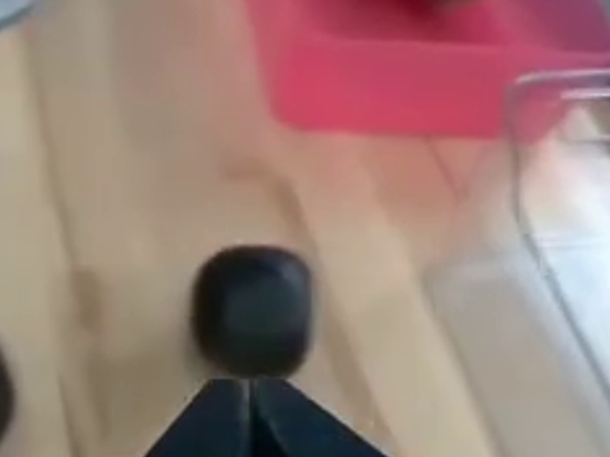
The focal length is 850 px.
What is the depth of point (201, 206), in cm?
41.9
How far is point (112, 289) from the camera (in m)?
0.38
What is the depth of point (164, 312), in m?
0.38
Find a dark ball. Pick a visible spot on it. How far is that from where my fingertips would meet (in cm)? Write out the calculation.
Where the fingertips would meet: pixel (265, 422), depth ≈ 10.9 cm
Dark ball: pixel (253, 289), depth ≈ 32.9 cm
Ahead = object depth - fingertip depth = 32.9 - 10.9 = 22.0 cm
Right of the fingertips ≈ 1.7 cm
Down from the fingertips ≈ -1.4 cm
Distance = √(ahead² + right² + down²) = √(22.0² + 1.7² + (-1.4)²) = 22.1 cm
